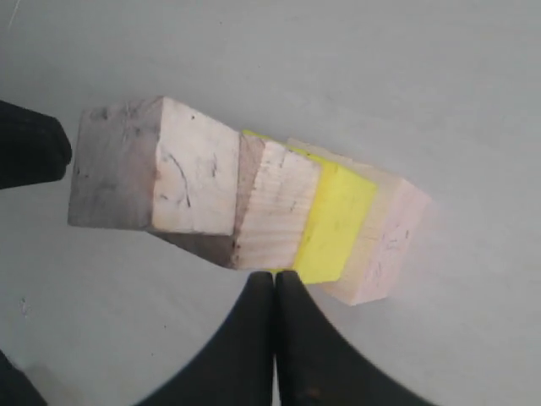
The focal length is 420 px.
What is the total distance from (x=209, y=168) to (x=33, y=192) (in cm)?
51.1

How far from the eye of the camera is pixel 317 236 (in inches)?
7.63

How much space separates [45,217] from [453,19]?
0.504 m

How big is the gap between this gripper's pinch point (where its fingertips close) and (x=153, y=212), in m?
0.043

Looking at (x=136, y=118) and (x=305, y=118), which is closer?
(x=136, y=118)

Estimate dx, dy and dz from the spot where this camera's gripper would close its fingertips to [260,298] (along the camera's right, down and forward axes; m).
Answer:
(-0.004, -0.007, -0.022)

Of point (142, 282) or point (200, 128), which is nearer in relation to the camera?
point (200, 128)

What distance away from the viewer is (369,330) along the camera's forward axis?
0.997 ft

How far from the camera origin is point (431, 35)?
31.7cm

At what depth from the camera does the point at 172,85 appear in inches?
17.92

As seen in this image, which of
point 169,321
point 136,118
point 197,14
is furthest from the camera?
point 197,14

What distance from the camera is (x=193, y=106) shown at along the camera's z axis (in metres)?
0.433

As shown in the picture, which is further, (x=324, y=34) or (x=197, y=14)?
(x=197, y=14)

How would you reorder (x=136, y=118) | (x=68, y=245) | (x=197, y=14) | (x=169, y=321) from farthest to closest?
(x=68, y=245), (x=197, y=14), (x=169, y=321), (x=136, y=118)

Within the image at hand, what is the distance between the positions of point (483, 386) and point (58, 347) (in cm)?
43.7

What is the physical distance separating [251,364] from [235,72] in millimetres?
370

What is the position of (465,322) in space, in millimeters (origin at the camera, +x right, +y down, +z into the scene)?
(127, 89, 274)

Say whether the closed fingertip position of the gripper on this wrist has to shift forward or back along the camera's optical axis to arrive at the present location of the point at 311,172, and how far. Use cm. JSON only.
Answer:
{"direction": "forward", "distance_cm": 6.0}

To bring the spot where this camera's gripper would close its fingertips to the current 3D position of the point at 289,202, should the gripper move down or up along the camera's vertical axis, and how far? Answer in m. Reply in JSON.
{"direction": "up", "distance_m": 0.027}

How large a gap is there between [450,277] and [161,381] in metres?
0.280

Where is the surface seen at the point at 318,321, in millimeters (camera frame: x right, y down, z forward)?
(10, 28, 88)

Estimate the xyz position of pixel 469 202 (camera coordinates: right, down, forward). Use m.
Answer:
(0.135, 0.011, 0.284)

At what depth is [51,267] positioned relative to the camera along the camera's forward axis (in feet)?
1.673

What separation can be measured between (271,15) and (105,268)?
0.319m

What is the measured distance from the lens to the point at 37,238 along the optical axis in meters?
0.535

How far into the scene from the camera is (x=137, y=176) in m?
0.122

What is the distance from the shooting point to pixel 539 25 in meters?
0.281
